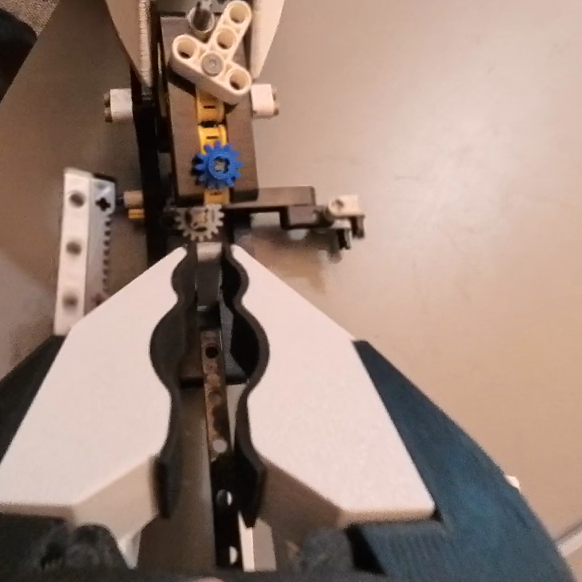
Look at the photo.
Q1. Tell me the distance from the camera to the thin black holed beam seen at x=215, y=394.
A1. Roughly 14.0 cm.

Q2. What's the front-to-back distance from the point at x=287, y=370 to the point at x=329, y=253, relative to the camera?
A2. Roughly 11.5 cm.

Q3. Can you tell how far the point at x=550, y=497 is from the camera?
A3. Roughly 18.7 cm.

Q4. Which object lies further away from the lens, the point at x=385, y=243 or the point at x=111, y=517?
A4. The point at x=385, y=243.

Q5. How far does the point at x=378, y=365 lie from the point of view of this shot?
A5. Roughly 9.2 cm.

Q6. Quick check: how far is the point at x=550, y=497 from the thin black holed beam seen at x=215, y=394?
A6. Roughly 13.2 cm.

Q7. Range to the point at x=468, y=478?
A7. Roughly 7.3 cm.

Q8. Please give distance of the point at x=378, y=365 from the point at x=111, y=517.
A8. Roughly 5.5 cm.

